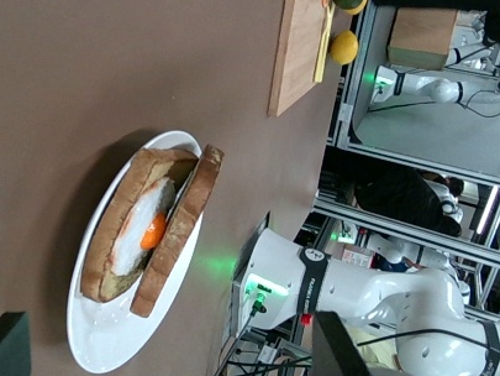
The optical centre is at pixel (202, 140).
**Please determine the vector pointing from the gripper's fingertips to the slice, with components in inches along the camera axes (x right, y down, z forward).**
-0.3, 0.5, 8.4

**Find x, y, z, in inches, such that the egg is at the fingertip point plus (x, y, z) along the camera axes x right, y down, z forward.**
-1.2, 0.5, 8.8

